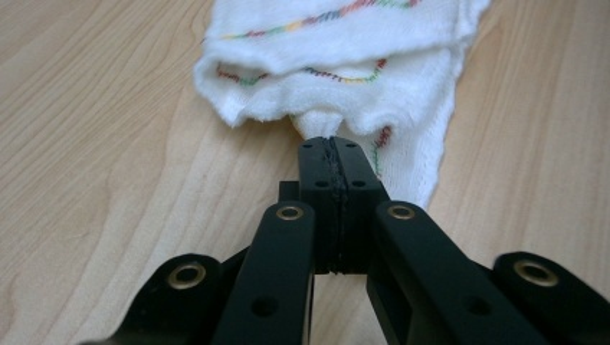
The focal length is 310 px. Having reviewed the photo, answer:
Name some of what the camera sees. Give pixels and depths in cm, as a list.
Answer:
- cloth [338,94]: 12.2 cm

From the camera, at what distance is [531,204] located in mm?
140

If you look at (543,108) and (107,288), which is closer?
(107,288)

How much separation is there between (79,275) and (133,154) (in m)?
0.056

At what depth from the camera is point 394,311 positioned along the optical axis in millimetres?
71

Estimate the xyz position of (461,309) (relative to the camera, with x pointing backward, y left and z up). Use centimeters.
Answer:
(-4.9, -2.5, -2.2)

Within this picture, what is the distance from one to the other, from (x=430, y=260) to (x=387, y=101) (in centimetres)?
8.2

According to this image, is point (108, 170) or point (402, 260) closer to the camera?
point (402, 260)

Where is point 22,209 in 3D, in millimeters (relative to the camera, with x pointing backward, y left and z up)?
(-135, 123, -16)

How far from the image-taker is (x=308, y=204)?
3.41 inches

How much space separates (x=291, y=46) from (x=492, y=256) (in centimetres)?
12.2

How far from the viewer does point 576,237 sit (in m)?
0.134

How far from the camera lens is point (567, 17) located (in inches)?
7.64

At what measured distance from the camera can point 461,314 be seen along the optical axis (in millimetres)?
49

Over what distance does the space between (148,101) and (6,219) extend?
0.079 metres

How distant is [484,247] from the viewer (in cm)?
13.1

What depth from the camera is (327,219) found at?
8.7 centimetres

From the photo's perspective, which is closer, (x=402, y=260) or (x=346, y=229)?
(x=402, y=260)
